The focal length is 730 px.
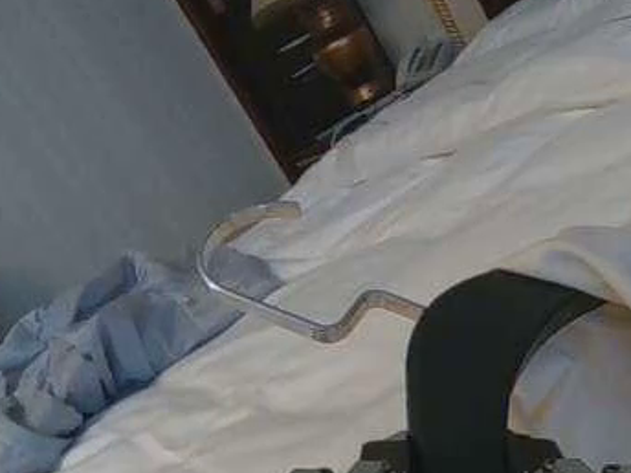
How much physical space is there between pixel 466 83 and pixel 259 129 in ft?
8.25

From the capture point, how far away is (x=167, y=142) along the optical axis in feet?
11.74

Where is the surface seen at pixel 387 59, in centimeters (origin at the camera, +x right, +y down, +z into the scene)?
(27.2, -64.8, 269.7)

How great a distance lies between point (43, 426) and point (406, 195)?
1.670 feet

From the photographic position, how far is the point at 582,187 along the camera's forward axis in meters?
0.61

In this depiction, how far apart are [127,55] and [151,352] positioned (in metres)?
2.91

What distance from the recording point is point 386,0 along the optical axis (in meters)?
2.60

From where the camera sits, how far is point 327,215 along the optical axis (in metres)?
1.20

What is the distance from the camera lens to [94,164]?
340.8cm

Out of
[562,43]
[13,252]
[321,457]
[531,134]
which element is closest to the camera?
[321,457]

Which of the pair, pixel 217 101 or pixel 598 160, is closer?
pixel 598 160

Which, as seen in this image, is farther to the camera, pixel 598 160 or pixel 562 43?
pixel 562 43

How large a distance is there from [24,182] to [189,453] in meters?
2.96

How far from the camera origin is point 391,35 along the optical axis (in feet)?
8.76

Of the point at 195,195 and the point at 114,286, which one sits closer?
the point at 114,286

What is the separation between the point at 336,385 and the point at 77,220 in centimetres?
301.2

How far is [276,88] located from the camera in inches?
143.58

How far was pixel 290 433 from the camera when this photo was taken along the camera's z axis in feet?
1.59

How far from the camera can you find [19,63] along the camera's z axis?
10.859 feet

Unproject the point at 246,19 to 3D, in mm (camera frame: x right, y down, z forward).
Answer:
(-311, -1024, 3579)

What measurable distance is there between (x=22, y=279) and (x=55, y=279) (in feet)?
0.41

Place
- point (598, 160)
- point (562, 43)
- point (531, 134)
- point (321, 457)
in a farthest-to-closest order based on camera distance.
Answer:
point (562, 43) > point (531, 134) > point (598, 160) > point (321, 457)

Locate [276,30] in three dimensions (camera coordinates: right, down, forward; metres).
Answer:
(-0.174, -0.975, 3.569)
